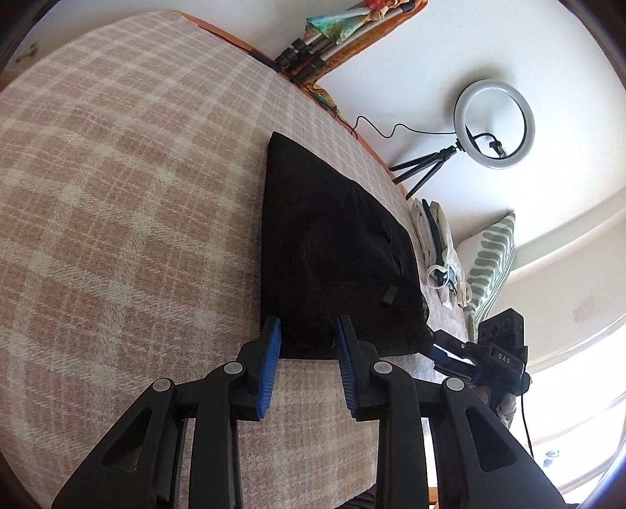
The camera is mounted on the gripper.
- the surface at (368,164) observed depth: 18 inches
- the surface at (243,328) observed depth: 5 inches
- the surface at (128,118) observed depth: 4 inches
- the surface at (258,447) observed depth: 4 inches
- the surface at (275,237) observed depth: 6 inches
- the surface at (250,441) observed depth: 4 inches
